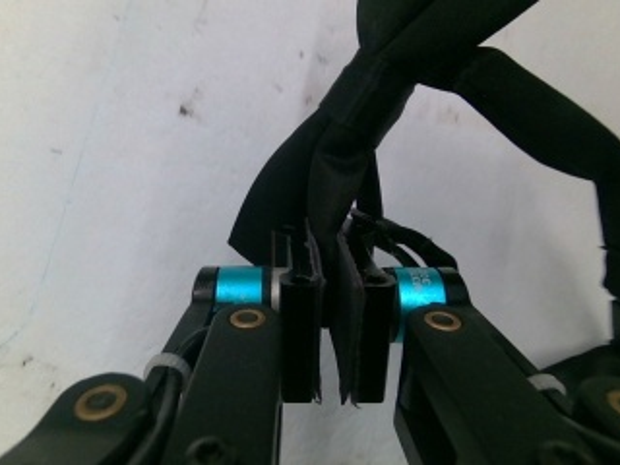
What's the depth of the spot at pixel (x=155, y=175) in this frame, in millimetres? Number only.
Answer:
165
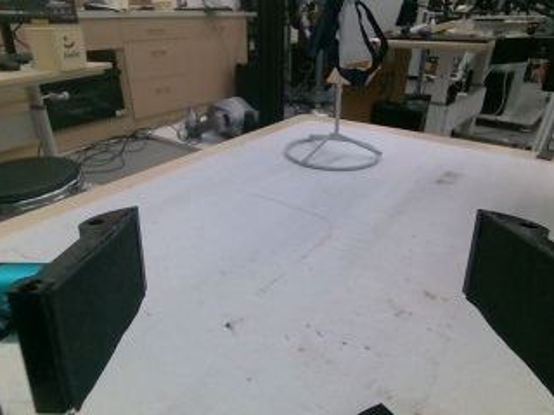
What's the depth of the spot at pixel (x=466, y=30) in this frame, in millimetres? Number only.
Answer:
2012
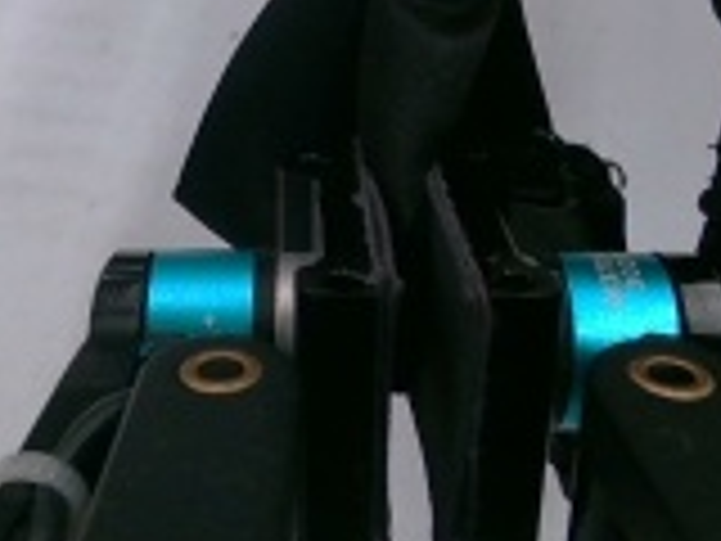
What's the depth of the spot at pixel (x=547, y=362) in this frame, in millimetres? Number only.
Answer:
82
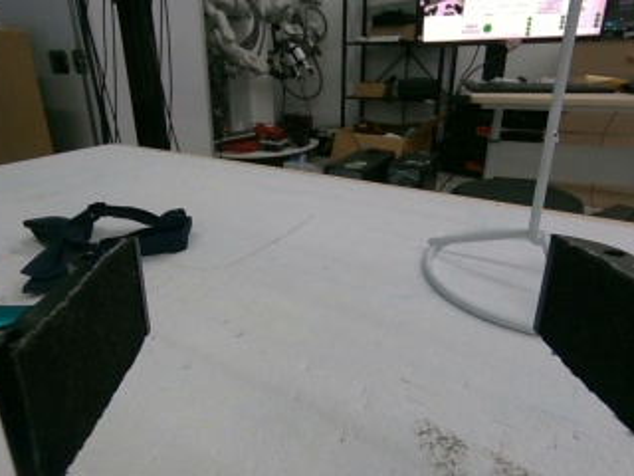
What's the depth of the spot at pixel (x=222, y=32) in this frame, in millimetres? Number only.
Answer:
2647
